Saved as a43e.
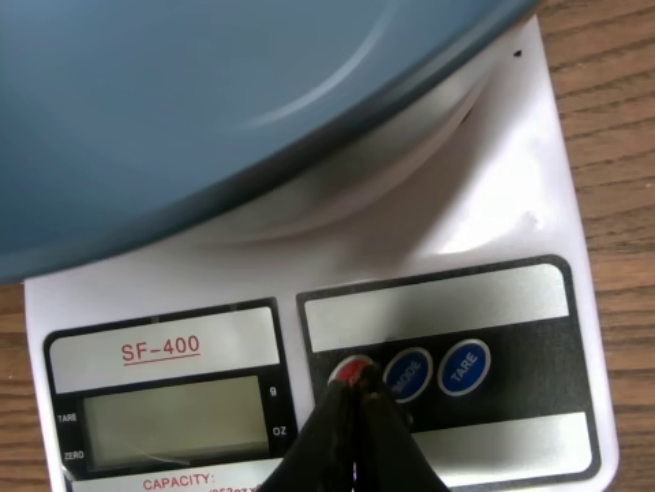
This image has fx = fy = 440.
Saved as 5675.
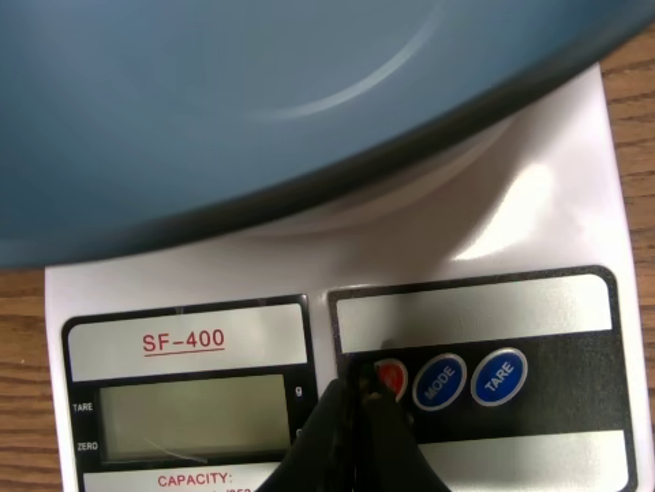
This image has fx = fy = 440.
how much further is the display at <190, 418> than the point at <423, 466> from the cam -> The display at <190, 418> sits 5.8 cm further back.
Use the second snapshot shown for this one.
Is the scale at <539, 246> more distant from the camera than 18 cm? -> No
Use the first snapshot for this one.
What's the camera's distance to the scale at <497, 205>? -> Somewhere near 10.8 cm.
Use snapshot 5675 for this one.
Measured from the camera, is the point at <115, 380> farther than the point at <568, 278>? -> Yes
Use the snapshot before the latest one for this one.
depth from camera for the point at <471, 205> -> 10.9 cm, roughly.
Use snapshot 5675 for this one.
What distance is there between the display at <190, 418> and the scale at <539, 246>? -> ~9.8 cm
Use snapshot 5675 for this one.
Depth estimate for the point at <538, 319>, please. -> I'd estimate 10.2 cm.
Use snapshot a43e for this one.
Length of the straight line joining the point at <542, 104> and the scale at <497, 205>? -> It comes to 2.9 cm.
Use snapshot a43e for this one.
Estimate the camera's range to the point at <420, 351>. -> About 11.0 cm.
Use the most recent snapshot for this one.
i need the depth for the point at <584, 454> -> About 9.9 cm from the camera.
